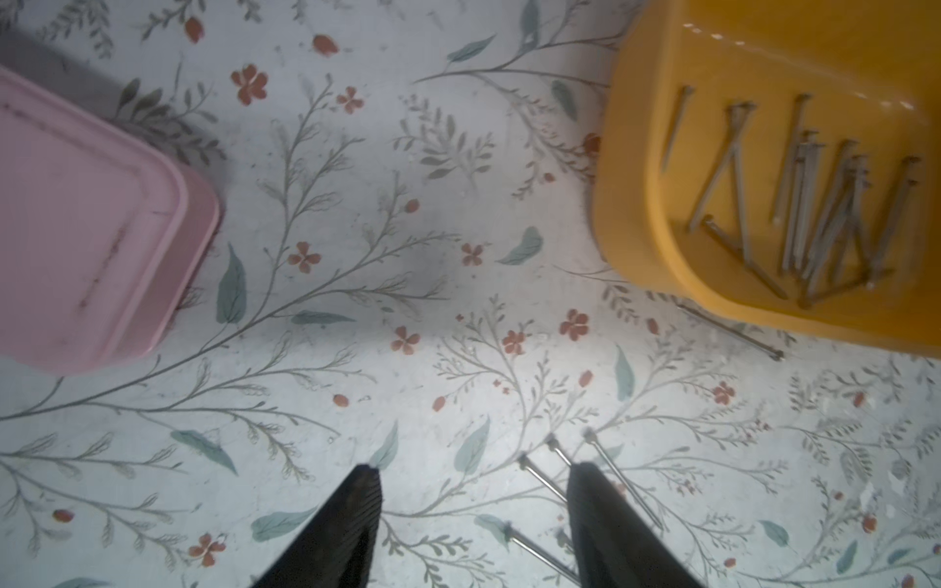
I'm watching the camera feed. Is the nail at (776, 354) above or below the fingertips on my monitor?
The nail at (776, 354) appears above the fingertips in the frame.

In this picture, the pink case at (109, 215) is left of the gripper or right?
The answer is left.

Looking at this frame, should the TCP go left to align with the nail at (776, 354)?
No

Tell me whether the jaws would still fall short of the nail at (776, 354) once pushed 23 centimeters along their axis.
No

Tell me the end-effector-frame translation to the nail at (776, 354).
It's 0.185 meters right, 0.032 meters down and 0.099 meters forward.

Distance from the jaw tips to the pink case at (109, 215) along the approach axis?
Estimated 0.060 meters.

